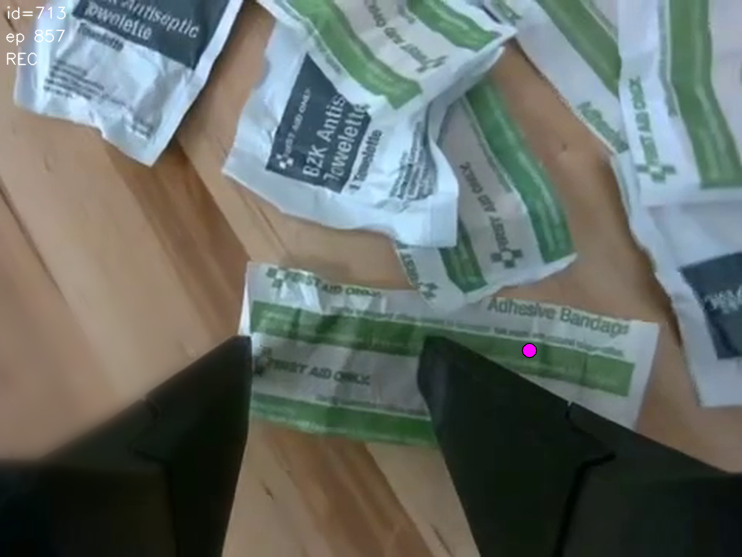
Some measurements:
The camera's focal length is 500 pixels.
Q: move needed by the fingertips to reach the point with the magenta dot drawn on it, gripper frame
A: right: 3.8 cm, up: 0.6 cm, back: 0.3 cm
